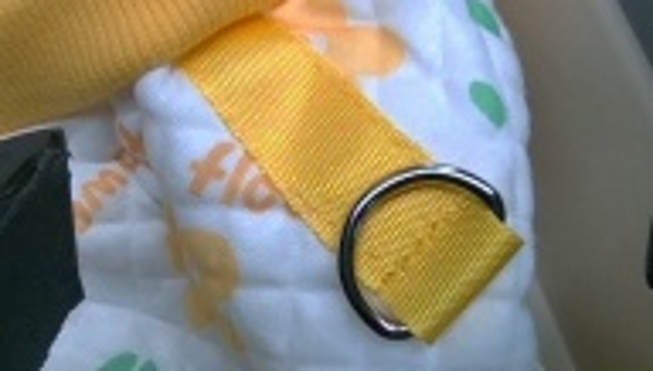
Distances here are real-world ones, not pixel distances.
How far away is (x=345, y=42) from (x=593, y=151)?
6.5cm

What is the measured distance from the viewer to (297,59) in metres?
0.114

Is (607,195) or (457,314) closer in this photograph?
(457,314)

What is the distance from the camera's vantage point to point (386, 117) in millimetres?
109

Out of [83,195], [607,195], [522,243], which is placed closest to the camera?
[522,243]

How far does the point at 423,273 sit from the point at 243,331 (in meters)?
0.030

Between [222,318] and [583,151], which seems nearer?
[222,318]

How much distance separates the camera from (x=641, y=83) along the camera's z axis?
136 mm

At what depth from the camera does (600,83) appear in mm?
146

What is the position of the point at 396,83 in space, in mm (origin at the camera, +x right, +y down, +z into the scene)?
(10, -16, 112)

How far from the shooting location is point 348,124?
109mm

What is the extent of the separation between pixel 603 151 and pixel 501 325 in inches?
2.38

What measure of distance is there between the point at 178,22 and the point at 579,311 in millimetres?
120

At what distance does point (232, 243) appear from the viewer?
10.9 cm

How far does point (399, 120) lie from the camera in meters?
0.109

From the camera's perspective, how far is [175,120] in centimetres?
10.9

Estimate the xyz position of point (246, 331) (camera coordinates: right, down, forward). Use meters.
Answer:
(-0.012, 0.022, 0.113)

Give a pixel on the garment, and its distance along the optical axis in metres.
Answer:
(314,229), 0.107 metres

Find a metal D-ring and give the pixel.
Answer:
(409, 236)
